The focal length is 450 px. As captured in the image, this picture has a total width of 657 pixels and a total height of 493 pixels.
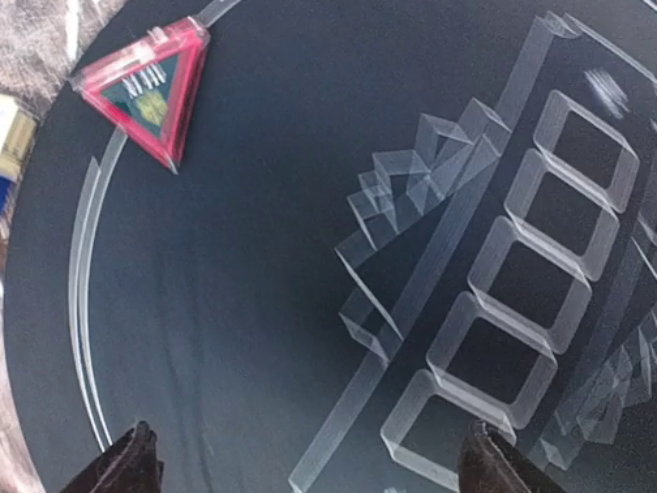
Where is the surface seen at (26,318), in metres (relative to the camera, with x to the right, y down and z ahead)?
(-0.141, 0.035, 0.175)

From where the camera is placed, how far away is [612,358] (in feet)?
0.557

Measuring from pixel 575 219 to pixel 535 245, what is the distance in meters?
0.025

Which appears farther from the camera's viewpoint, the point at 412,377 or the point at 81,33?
the point at 81,33

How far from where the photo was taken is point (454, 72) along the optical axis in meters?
0.186

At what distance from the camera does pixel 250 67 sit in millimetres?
187

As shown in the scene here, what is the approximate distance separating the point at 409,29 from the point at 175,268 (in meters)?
0.150

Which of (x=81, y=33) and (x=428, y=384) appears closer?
(x=428, y=384)

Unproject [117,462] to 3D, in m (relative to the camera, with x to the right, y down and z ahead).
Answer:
(-0.041, 0.044, 0.075)

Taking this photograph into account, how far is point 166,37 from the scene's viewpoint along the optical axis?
0.187m

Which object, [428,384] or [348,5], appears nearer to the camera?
[428,384]

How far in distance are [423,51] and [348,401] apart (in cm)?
15.4

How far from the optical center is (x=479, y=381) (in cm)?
17.0

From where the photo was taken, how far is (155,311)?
0.175 metres

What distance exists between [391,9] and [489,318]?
14.6 centimetres

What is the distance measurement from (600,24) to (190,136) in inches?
8.63

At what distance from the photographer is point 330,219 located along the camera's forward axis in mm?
178

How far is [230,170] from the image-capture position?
0.595ft

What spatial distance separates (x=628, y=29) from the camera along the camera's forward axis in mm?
190

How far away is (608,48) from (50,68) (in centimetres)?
29.6

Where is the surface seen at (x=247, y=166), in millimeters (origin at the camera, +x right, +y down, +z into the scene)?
(-34, -33, 181)
